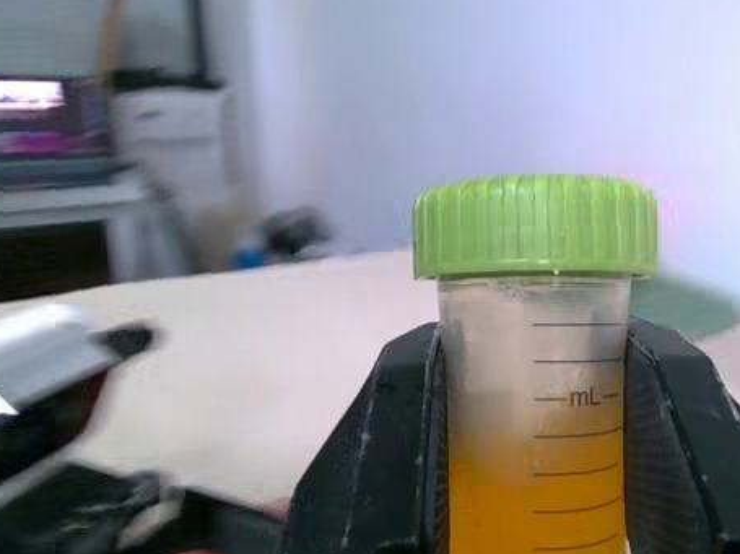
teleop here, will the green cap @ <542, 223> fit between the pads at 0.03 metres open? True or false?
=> True.
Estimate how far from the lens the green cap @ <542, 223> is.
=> Around 0.082 metres.
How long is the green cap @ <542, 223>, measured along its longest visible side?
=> Around 0.034 metres.
